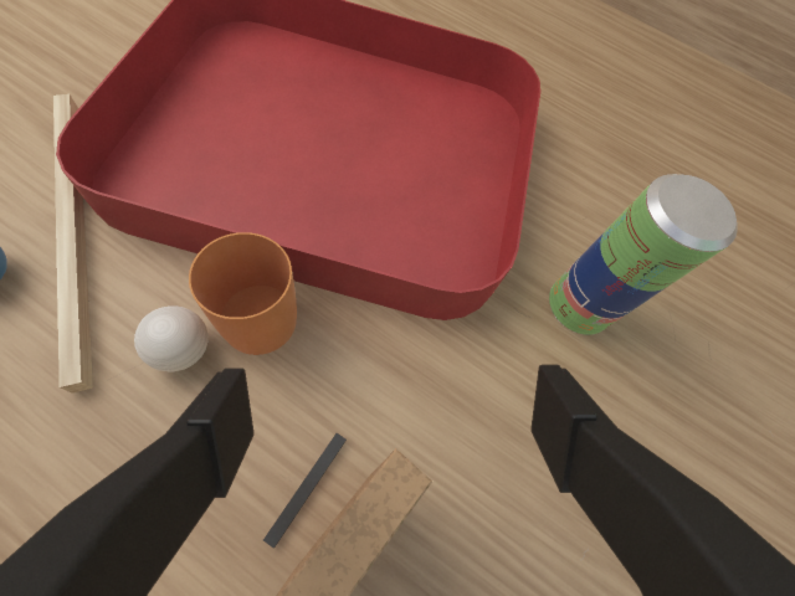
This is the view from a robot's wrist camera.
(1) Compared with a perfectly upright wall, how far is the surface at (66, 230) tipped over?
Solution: 90°
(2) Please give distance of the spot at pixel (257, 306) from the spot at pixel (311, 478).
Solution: 12.6 cm
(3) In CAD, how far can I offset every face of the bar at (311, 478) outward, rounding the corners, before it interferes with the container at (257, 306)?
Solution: 7.3 cm
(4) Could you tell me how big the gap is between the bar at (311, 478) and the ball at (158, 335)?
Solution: 10.2 cm
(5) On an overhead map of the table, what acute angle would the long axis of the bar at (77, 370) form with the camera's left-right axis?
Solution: 72°
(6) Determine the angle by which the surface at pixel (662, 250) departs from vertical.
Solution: 0°
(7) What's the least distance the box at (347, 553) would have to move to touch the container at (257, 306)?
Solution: 10.5 cm
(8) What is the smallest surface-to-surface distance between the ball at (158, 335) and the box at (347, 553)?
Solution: 13.2 cm
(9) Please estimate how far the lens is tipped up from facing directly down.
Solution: 27°
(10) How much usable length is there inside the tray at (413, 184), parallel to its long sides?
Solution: 33.8 cm
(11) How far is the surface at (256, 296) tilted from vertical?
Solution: 90°
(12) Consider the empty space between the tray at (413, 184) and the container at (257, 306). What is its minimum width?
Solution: 0.9 cm
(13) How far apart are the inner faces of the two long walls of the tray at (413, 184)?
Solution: 27.7 cm
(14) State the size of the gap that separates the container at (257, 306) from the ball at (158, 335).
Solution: 0.5 cm
